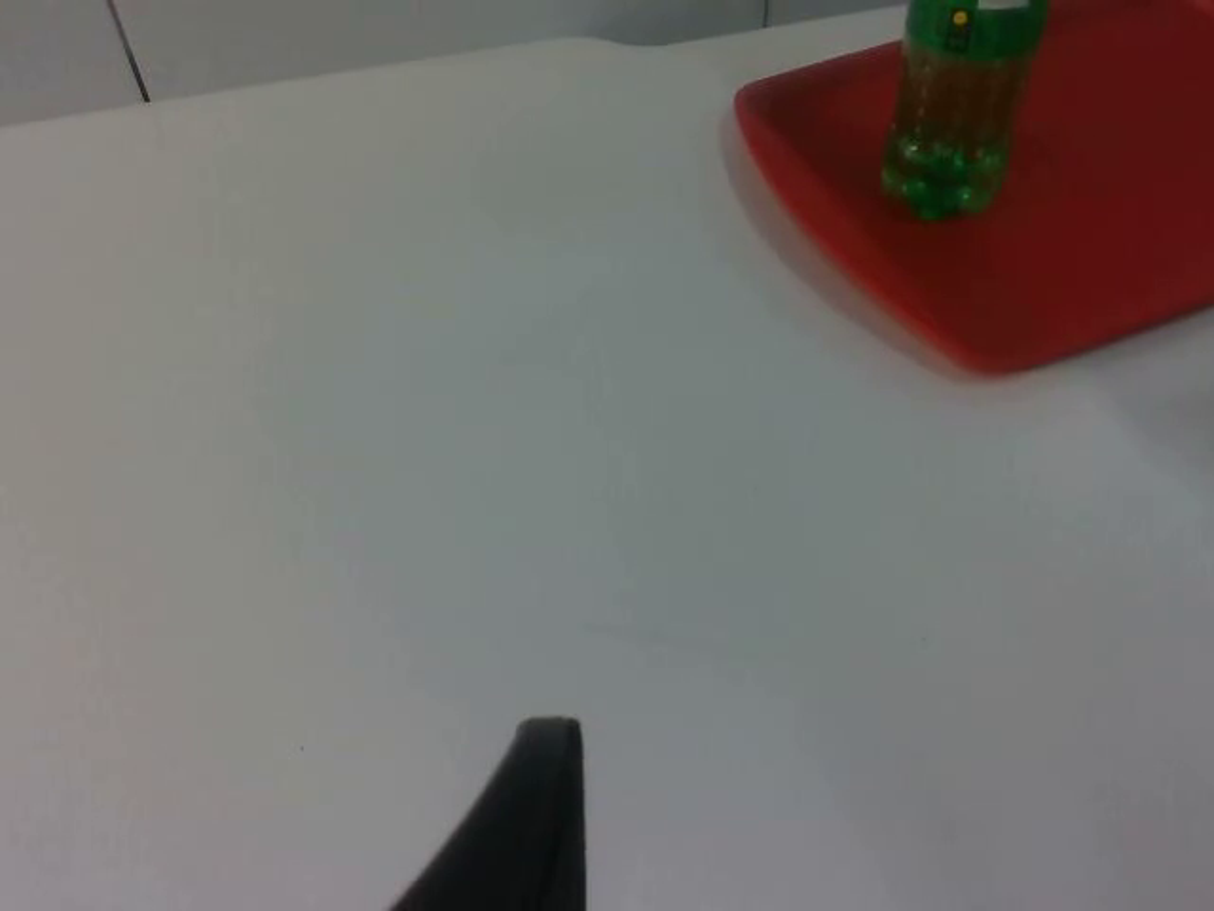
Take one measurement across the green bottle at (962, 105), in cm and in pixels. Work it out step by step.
Real size: about 5.6 cm
Endpoints: (900, 95), (1014, 114)
Apparent size = sqrt((1014 - 900)^2 + (114 - 95)^2) = 116 px
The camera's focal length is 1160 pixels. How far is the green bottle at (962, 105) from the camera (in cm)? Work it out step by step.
Distance = focal length * real size / apparent size = 1160 * 5.6 / 116 = 56.0 cm
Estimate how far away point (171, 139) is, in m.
0.681
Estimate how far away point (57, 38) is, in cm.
66.1
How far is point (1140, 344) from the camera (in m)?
0.560
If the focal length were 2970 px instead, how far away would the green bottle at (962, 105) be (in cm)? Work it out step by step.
Distance = focal length * real size / apparent size = 2970 * 5.6 / 116 = 143.4 cm
